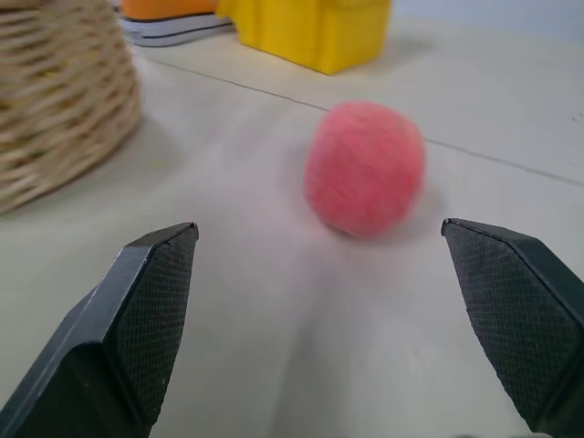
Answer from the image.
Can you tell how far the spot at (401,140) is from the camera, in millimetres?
166 millimetres
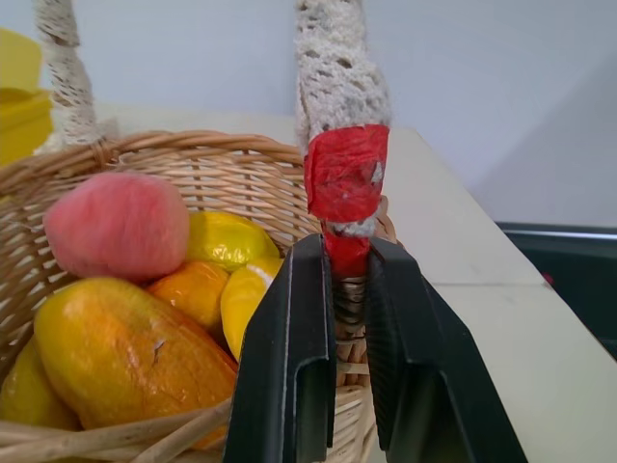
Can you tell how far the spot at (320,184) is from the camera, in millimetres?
74 millimetres
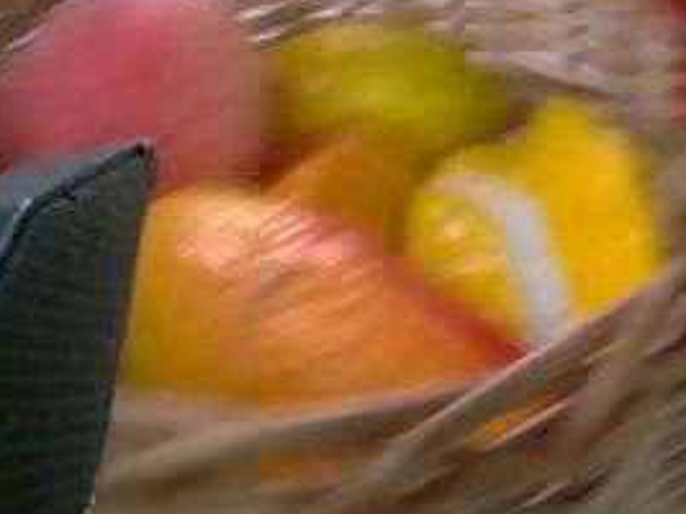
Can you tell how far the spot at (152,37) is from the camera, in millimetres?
230 millimetres
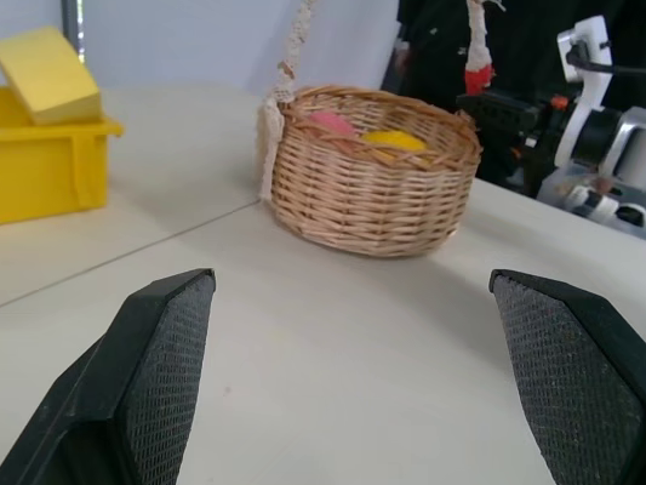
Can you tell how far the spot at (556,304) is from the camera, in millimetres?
78 millimetres
